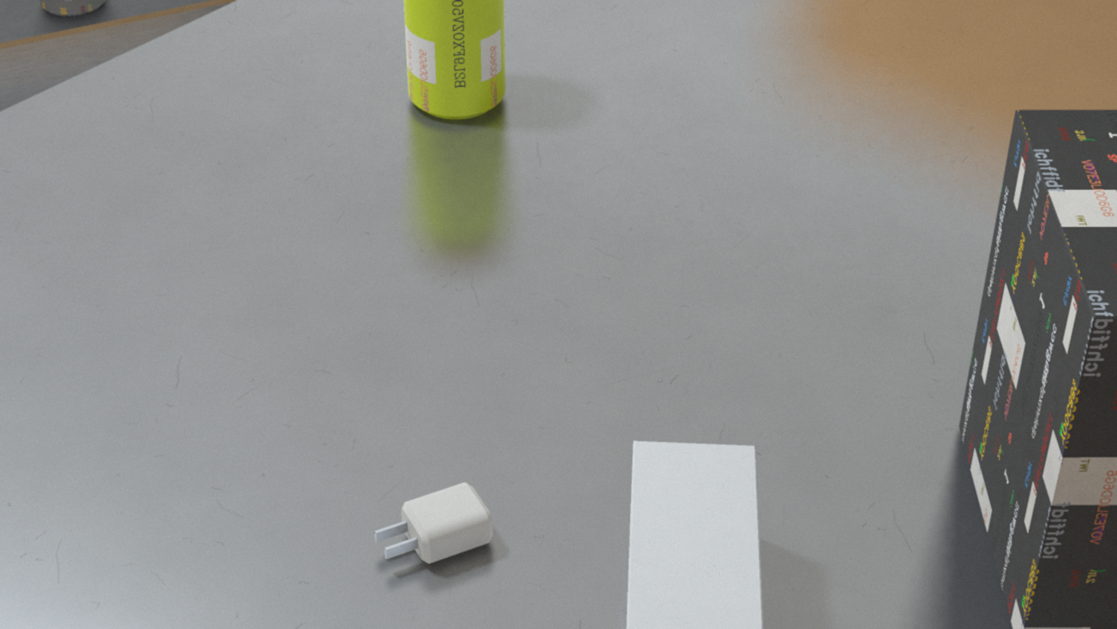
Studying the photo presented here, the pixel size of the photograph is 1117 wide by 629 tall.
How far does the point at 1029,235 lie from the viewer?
2.845 ft

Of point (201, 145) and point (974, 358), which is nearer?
point (974, 358)

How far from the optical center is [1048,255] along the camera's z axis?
835mm

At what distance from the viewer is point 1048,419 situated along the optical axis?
0.84 meters

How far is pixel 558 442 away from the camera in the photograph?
3.286 ft

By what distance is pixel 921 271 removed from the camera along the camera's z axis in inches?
44.15

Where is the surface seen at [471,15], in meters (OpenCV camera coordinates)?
(-0.055, -0.187, 1.199)

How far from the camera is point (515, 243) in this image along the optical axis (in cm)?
114.2

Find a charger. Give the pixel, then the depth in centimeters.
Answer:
(440, 524), 92.3 centimeters

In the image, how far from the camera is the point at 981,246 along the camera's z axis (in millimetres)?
1142

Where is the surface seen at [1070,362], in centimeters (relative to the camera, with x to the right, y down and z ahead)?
(21.4, 2.0, 80.2)

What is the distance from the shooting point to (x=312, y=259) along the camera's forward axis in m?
1.13

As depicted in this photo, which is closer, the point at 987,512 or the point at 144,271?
the point at 987,512

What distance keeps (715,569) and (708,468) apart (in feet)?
0.21

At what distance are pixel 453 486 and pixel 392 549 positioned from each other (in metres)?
0.05

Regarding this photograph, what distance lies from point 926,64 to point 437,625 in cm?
60.3

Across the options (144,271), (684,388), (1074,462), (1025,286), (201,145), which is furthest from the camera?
(201,145)

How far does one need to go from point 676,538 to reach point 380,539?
0.16 metres
